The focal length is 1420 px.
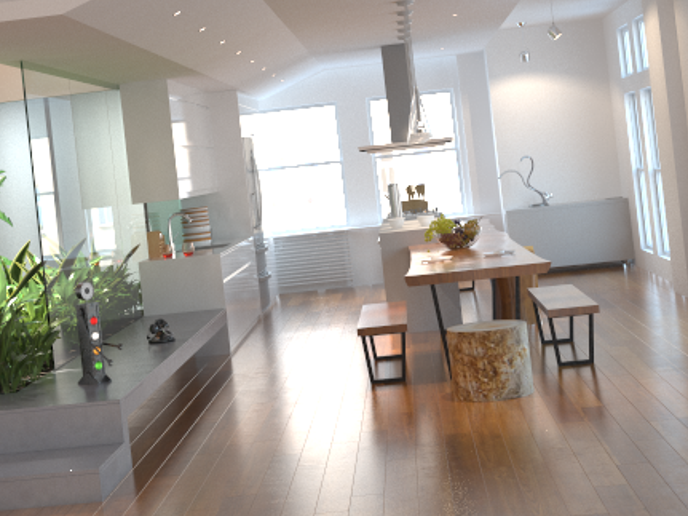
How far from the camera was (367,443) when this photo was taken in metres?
7.31

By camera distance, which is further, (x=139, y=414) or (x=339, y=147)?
(x=339, y=147)

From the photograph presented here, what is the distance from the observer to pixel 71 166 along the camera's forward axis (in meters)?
9.48

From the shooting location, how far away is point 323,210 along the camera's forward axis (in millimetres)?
16583

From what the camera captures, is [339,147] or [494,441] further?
[339,147]

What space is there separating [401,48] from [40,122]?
5612 millimetres

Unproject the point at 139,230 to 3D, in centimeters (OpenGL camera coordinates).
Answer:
(-170, 23, -1171)

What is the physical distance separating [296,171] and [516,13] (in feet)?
12.4

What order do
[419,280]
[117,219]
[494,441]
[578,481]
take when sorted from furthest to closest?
[117,219]
[419,280]
[494,441]
[578,481]

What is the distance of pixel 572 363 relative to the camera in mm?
9136

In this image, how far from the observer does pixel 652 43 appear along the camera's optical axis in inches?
481

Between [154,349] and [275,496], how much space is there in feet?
9.82

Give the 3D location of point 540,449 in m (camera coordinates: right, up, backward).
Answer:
(0.91, -0.89, -6.75)

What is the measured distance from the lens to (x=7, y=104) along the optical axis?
39.7 feet

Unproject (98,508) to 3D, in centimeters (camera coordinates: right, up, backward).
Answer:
(-111, -113, -644)

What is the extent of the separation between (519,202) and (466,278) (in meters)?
7.32

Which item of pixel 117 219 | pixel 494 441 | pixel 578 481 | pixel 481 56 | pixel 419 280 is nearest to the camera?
pixel 578 481

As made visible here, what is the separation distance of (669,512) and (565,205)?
1014 centimetres

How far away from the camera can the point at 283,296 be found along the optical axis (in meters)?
16.2

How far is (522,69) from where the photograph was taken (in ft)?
51.6

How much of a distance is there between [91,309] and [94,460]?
125 centimetres

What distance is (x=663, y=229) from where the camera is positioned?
13.9m

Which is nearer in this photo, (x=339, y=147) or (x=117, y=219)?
(x=117, y=219)
